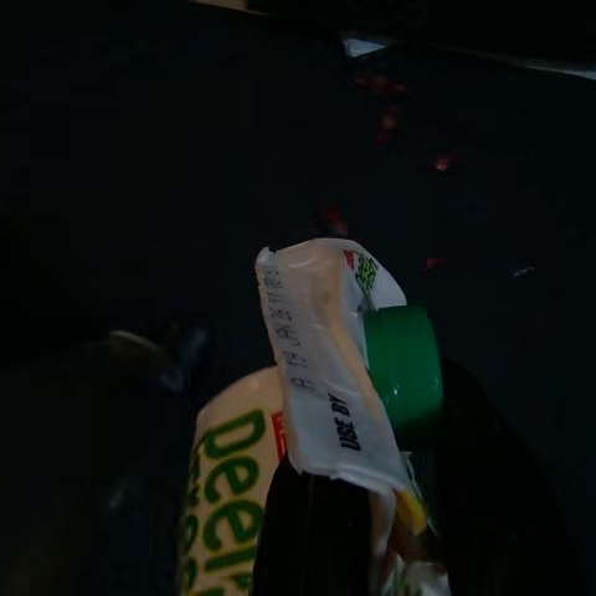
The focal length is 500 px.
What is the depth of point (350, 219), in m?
0.647
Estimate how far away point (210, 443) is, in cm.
12.3
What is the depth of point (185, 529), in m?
0.119
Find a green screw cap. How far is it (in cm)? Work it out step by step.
Location: (399, 332)
Edges: (397, 306), (414, 447)
Apparent size = sqrt((414 - 397)^2 + (447 - 306)^2) = 142 px
Physical size: about 2.5 cm
Distance from the camera = focal length * physical size / apparent size = 500 * 2.5 / 142 = 8.8 cm
